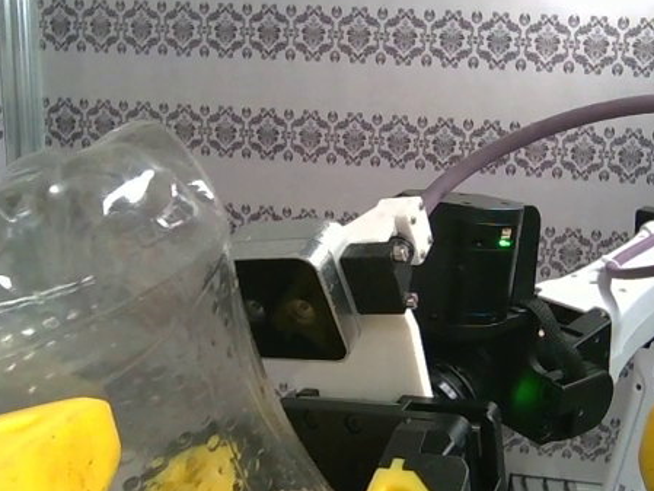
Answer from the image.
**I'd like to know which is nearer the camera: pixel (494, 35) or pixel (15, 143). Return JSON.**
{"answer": "pixel (494, 35)"}

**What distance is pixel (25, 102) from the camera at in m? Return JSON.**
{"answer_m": 0.816}

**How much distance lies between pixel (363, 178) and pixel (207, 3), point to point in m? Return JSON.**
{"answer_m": 0.308}

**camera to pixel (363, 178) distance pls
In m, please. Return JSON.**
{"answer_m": 0.768}

